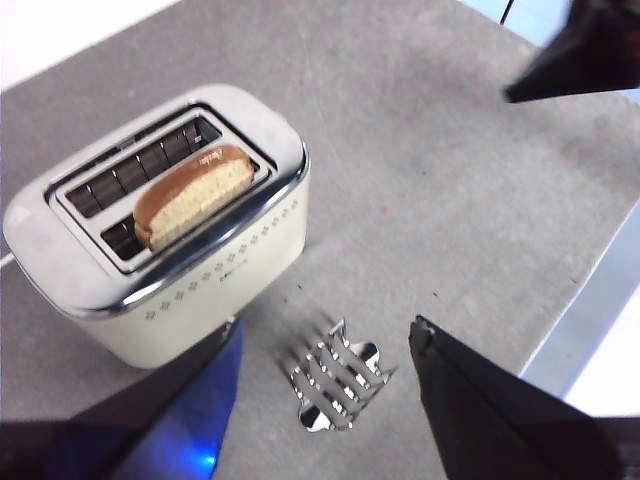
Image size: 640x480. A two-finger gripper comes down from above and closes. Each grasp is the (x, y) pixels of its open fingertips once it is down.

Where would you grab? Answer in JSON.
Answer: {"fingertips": [[140, 193], [252, 191]]}

